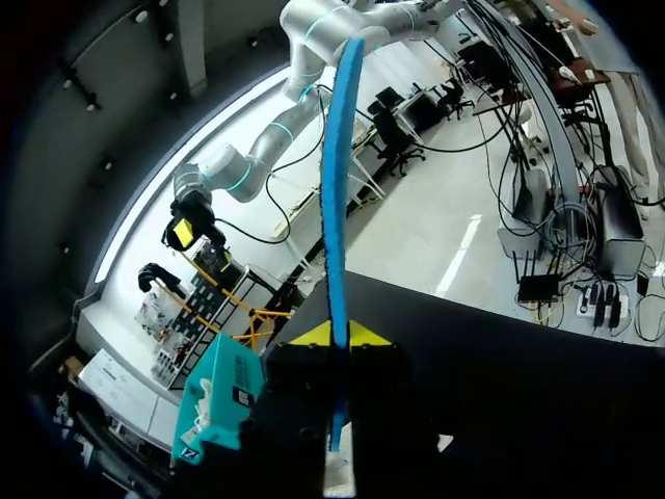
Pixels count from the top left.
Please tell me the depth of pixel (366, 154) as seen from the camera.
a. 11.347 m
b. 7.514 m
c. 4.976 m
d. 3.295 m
d

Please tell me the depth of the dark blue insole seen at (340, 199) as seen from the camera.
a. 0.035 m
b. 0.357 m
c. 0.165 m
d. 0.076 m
d

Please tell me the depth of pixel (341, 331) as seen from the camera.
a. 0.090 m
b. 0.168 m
a

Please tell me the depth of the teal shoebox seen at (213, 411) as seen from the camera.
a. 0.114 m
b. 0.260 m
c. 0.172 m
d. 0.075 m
b

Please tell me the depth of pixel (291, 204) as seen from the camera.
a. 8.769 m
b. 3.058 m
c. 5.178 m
b

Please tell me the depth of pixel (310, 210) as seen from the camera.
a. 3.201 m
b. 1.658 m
a

